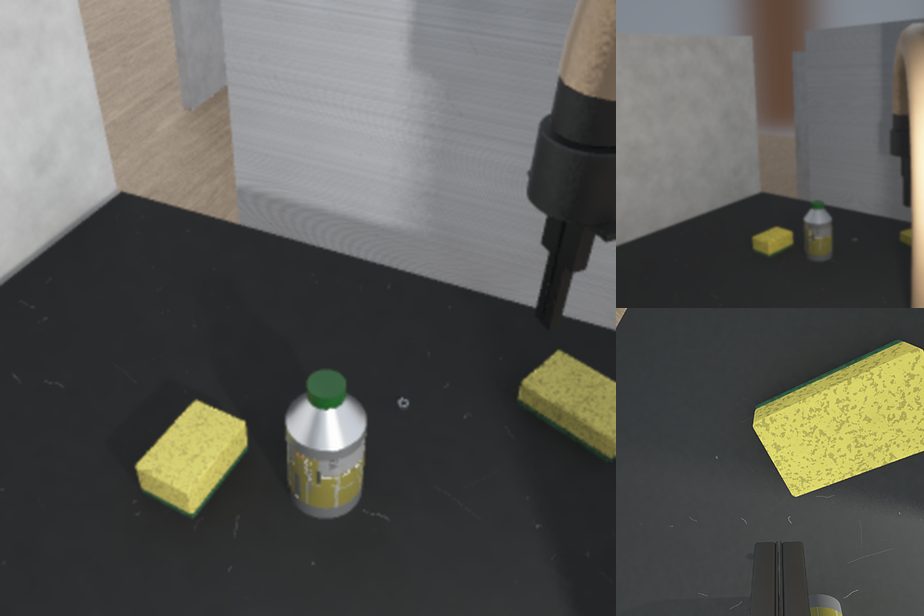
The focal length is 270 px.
Input: Give me the direct distance from the sponge at x=850, y=419 to the spot at pixel x=876, y=614. (Unit: metres)
Output: 0.297
Input: Camera distance of the sponge at x=850, y=419 (metres)?
Output: 0.157
Input: Camera distance of the spot at pixel x=831, y=506 (metres)?
Output: 0.236
Input: Please compare the spot at pixel x=691, y=332 and the spot at pixel x=642, y=420 and say which is nearer to the camera.
Output: spot at pixel x=691, y=332
